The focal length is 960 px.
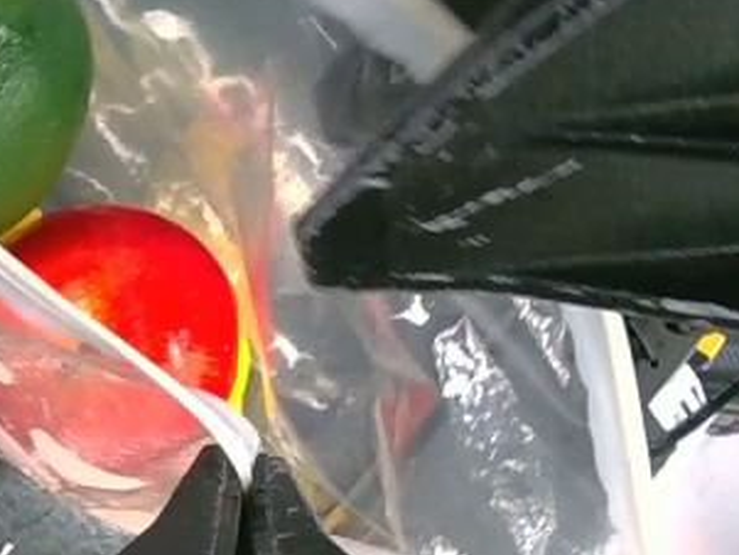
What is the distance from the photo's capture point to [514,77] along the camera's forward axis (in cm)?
11.1

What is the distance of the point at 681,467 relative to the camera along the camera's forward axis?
0.534 meters

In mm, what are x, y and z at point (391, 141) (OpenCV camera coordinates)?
(2, -16, 118)

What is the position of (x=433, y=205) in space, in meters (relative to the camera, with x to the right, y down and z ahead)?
(0.008, -0.009, 0.123)

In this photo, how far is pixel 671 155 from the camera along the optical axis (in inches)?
4.60

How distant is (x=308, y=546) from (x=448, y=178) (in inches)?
1.92

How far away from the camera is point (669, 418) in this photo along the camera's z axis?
526 millimetres

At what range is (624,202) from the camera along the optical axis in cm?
12.2

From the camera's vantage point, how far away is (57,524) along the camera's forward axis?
1.150ft

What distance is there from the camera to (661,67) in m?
0.110

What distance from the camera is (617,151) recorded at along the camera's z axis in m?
0.116

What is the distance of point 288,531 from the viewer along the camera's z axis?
102 millimetres

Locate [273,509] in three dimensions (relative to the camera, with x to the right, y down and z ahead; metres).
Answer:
(-0.011, 0.027, 0.109)

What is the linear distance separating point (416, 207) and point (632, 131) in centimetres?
2.7
